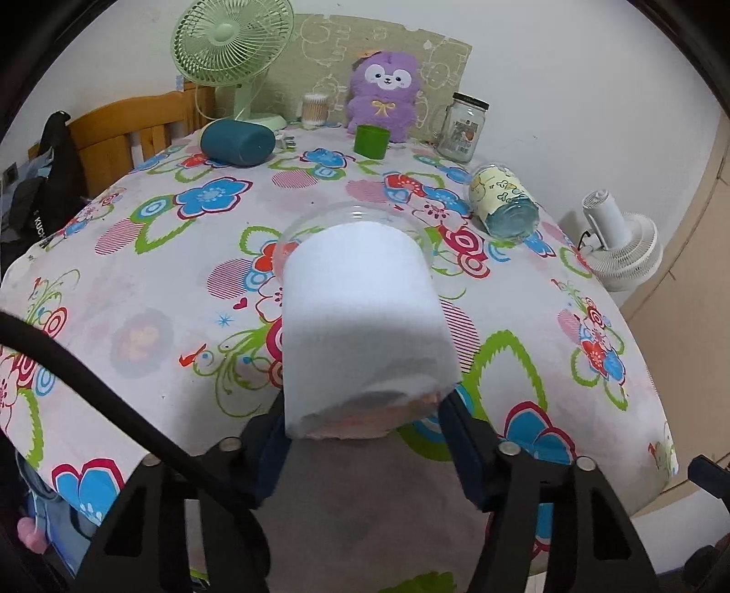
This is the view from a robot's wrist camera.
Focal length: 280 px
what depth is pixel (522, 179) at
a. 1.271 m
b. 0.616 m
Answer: b
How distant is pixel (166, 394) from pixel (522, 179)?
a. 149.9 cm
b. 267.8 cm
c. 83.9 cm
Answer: c
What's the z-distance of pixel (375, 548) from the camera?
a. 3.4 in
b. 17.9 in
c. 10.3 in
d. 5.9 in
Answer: a
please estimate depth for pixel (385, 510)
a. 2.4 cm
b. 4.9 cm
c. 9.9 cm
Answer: c
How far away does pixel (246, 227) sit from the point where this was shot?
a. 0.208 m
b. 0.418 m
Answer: a
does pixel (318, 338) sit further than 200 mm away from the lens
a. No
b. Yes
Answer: a
